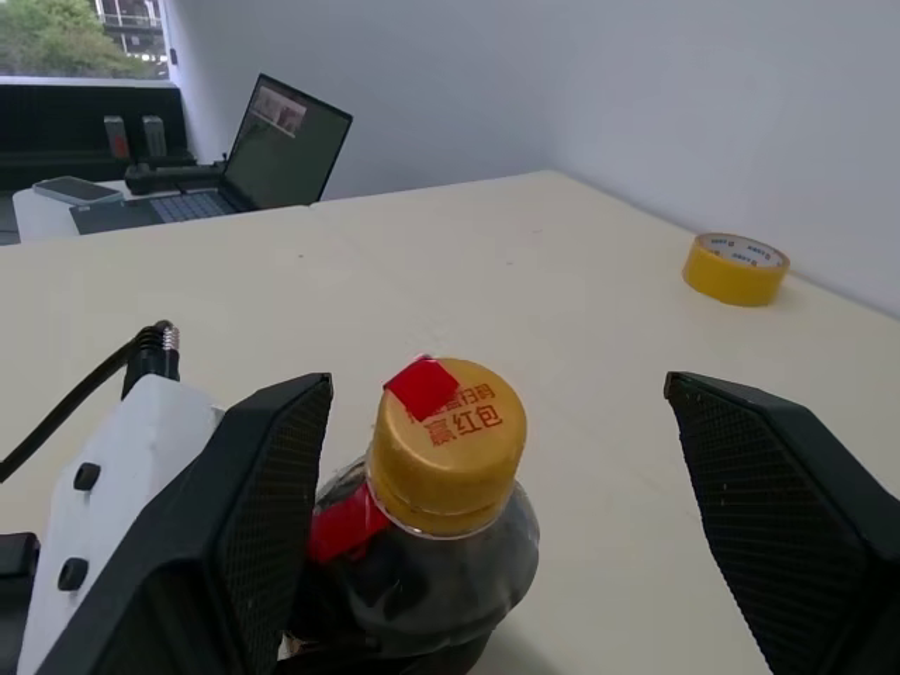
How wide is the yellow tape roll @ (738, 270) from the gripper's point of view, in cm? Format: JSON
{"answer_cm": 8.2}

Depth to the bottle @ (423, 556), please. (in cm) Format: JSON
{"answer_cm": 11.7}

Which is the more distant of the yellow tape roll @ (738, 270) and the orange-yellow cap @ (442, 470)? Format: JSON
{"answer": "yellow tape roll"}

